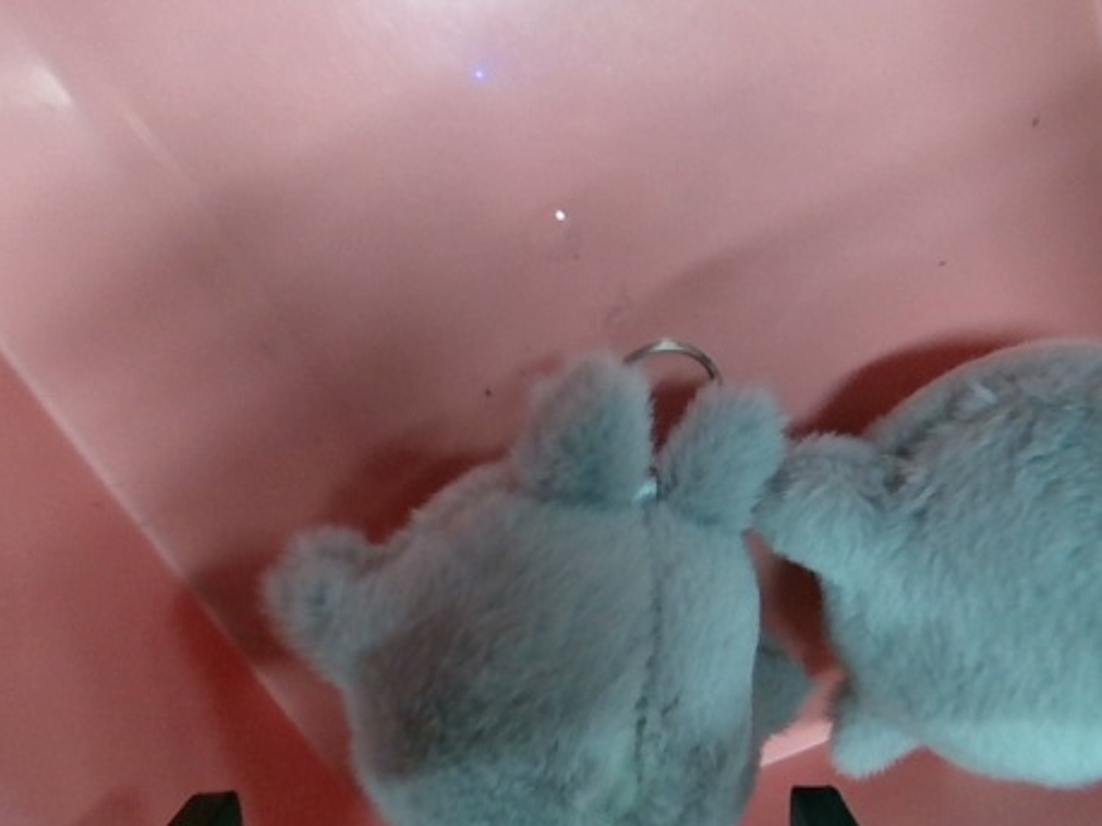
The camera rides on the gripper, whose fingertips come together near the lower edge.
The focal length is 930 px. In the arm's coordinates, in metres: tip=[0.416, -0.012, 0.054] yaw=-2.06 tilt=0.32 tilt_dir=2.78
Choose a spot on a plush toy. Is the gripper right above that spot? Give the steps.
Plush toy: at (1076, 554)
Spot straight below the gripper: (516, 805)
Offset right in the picture ≈ 0.089 m
Offset up in the picture ≈ 0.050 m
Picture right, in the arm's axes = (cos(yaw), sin(yaw)) = (cos(-2.06), sin(-2.06)) = (-0.470, -0.883)
Picture up, in the arm's axes = (-sin(yaw), cos(yaw)) = (0.883, -0.470)
Move = offset right × picture right + offset up × picture up = 0.089 × (-0.470, -0.883) + 0.050 × (0.883, -0.470) = (0.002, -0.102) m
Goal = tip + move = (0.416, -0.012) + (0.002, -0.102) = (0.418, -0.114) m
Length of the move = √(0.002² + (-0.102)²) = 0.102 m
Lined up (within 0.02 m)? 0.102 ≥ 0.02, so no
